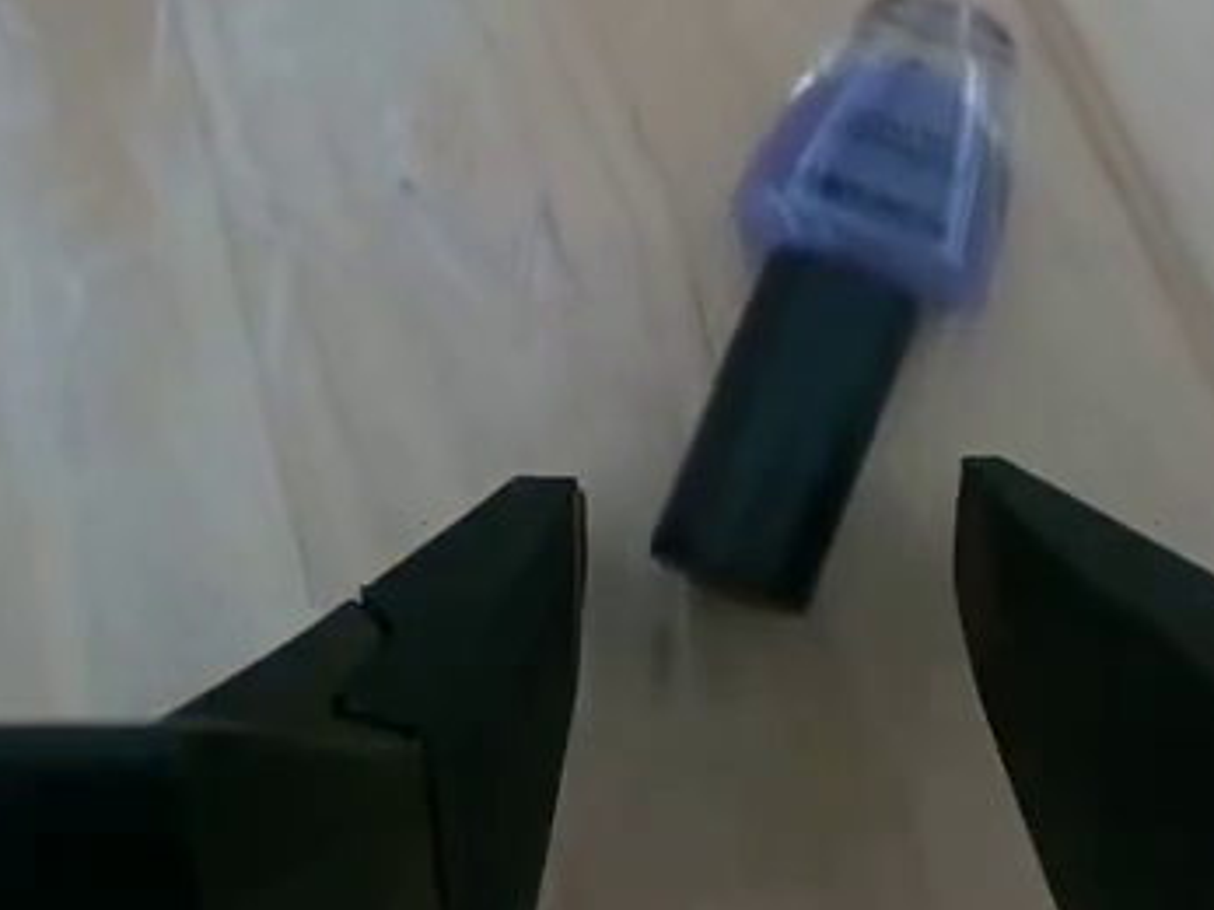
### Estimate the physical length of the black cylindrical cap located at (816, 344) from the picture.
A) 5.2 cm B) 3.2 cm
B) 3.2 cm

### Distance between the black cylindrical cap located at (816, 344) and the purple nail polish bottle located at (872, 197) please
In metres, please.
0.015 m

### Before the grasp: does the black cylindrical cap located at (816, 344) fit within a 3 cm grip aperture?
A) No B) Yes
B) Yes

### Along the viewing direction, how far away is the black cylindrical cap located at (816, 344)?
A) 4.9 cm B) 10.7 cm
B) 10.7 cm

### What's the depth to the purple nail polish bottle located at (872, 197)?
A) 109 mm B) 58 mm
A) 109 mm

